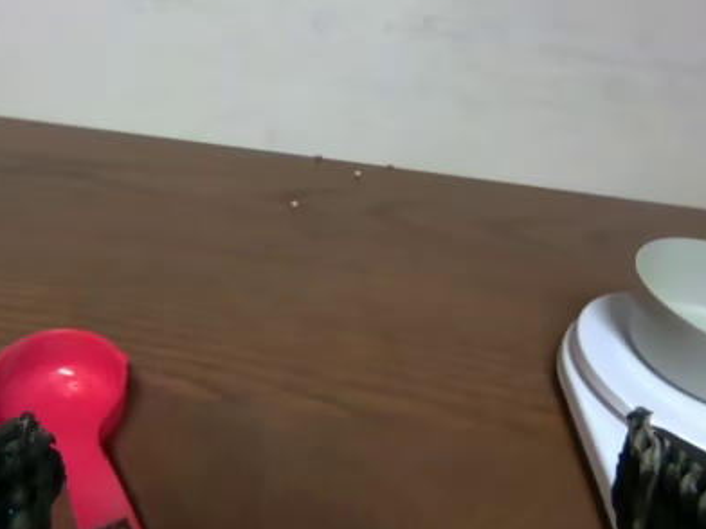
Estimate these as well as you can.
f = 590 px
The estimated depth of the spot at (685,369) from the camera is 30.5 cm.
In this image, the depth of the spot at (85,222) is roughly 44.5 cm.
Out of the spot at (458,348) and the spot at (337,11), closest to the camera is the spot at (458,348).
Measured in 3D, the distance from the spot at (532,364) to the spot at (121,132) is 46.1 cm.
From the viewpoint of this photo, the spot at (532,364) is 37.7 cm away.
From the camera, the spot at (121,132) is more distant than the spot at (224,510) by 33.3 cm.
